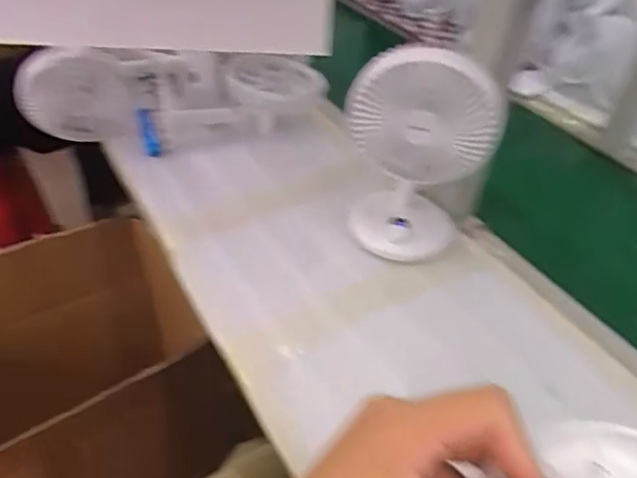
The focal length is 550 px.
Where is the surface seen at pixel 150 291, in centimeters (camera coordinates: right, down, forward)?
(-33.3, 10.4, 108.1)

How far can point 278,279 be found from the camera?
58.1cm

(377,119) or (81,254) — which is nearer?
(377,119)

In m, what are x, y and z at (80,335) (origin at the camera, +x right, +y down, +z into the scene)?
(-0.483, 0.195, 1.107)

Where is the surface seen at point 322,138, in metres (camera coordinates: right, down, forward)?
(0.006, -0.141, 0.761)

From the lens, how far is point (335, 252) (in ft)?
1.880

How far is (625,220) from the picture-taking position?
0.755 meters

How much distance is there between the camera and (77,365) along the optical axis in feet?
3.680

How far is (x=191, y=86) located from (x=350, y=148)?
0.789 ft

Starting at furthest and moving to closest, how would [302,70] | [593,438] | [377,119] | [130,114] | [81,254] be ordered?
[81,254]
[302,70]
[130,114]
[377,119]
[593,438]

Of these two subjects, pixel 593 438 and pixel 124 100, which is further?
pixel 124 100

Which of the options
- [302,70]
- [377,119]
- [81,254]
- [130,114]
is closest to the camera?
[377,119]

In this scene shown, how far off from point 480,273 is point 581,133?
15.62 inches

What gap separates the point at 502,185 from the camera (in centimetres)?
82.4

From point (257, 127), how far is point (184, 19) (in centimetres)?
28.3

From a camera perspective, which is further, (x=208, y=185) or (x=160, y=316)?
(x=160, y=316)

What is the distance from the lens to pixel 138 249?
40.42 inches

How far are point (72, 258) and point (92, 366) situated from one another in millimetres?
239

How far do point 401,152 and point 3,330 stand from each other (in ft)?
3.081

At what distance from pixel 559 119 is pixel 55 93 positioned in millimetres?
724

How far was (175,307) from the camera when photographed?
3.620 feet

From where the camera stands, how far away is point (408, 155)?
52.1 cm

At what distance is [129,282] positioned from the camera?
3.521 ft
